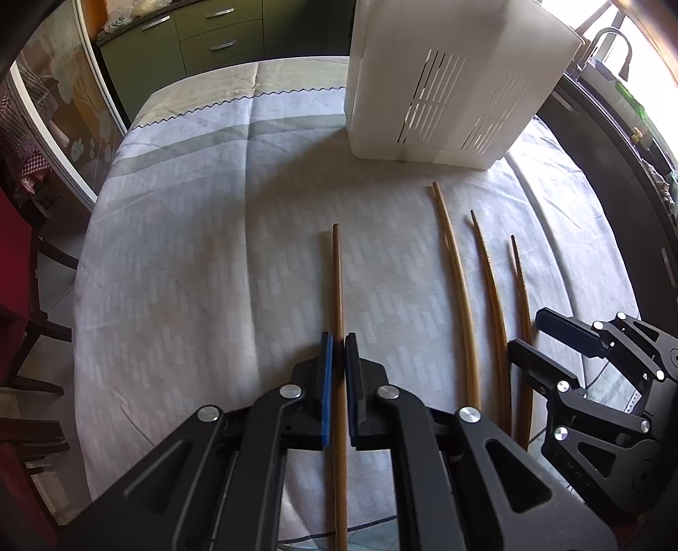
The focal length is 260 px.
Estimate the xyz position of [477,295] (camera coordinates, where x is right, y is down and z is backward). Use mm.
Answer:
(88, 11, -148)

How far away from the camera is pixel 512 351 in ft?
0.430

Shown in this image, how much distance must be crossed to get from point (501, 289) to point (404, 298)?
0.244 ft

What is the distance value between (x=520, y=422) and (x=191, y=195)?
270 mm

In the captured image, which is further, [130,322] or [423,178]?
[423,178]

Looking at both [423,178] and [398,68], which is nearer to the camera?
[398,68]

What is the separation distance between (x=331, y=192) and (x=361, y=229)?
3.3cm

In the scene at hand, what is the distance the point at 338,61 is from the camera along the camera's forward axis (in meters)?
0.251

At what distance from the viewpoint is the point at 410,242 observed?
15.6cm

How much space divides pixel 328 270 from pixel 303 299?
0.071 feet

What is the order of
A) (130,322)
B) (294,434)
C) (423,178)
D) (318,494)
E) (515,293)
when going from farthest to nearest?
(423,178) > (515,293) > (130,322) > (318,494) > (294,434)

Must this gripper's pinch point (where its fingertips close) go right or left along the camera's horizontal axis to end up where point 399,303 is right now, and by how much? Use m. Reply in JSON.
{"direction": "right", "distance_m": 0.035}

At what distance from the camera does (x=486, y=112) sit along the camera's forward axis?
129mm

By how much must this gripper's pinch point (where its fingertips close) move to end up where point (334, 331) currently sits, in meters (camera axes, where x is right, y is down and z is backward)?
(-0.001, -0.007, -0.002)

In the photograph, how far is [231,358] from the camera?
122 millimetres

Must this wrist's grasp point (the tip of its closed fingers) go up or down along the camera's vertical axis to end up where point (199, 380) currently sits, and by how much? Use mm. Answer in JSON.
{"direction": "down", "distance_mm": 19}

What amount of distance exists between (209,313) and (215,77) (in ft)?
0.963

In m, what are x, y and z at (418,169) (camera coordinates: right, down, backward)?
(0.062, -0.083, -0.181)

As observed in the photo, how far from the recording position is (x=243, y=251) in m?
0.144

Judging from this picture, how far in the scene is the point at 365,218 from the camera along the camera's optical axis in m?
0.159

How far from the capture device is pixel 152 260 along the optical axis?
0.136 meters

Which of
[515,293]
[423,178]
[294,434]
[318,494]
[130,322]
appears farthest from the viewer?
[423,178]

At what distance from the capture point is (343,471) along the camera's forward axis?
4.14 inches

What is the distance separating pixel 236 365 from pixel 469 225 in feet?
0.570

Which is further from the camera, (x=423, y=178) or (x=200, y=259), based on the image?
(x=423, y=178)

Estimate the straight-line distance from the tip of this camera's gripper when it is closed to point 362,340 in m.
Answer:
0.014

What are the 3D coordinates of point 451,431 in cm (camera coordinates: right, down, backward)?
(3.4, 4.6, -6.3)
